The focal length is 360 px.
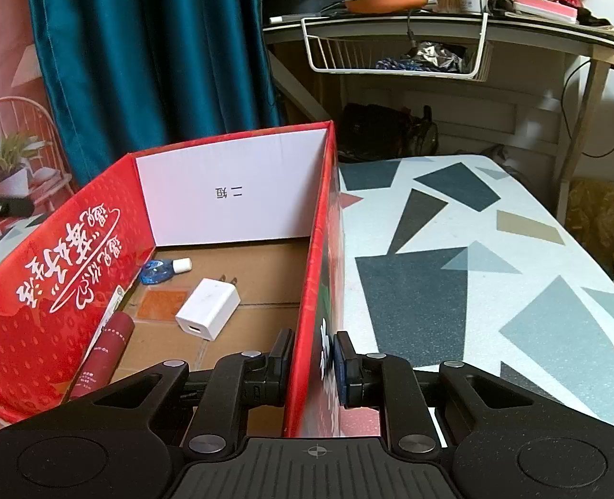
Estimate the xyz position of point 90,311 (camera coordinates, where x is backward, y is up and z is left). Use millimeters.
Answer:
(-266, -52, 188)

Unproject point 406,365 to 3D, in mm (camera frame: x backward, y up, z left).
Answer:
(-87, -30, -26)

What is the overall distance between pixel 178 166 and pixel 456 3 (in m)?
0.509

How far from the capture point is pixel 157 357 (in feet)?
0.858

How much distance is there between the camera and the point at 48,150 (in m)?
0.884

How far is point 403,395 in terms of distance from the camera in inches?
2.84

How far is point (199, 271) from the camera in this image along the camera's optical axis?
35.2 centimetres

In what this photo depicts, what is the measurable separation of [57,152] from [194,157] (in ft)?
3.021

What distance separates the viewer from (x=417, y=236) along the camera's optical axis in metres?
0.368

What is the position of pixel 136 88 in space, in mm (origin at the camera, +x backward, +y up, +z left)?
(-501, 268, 283)

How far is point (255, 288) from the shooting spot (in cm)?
32.1

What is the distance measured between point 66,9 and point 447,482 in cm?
69.6

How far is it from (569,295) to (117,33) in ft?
2.253

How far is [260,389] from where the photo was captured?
3.55 inches

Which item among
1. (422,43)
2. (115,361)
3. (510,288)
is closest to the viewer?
(115,361)

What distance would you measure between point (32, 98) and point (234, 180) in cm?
97.0

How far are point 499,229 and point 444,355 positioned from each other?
0.196 meters

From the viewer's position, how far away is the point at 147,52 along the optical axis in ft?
1.606

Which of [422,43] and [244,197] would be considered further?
[422,43]

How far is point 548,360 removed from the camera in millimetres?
214

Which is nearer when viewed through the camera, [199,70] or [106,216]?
[106,216]

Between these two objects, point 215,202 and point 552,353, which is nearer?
point 552,353

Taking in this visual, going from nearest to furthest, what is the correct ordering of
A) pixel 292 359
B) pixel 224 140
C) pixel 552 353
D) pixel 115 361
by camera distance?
pixel 292 359 → pixel 552 353 → pixel 115 361 → pixel 224 140
